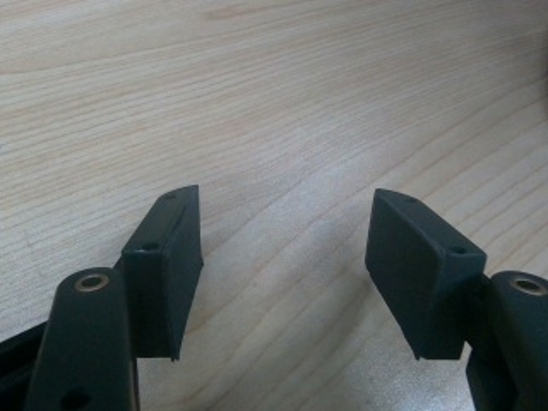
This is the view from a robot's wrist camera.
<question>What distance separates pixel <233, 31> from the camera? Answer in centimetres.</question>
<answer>about 16.4 cm</answer>
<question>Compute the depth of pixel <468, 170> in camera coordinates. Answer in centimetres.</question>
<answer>about 14.1 cm</answer>
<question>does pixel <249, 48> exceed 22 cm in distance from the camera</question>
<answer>no</answer>
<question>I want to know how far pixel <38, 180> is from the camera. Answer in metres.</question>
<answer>about 0.115 m</answer>
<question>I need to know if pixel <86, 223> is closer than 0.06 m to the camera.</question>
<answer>no</answer>
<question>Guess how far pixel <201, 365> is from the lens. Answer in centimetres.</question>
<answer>about 9.6 cm</answer>
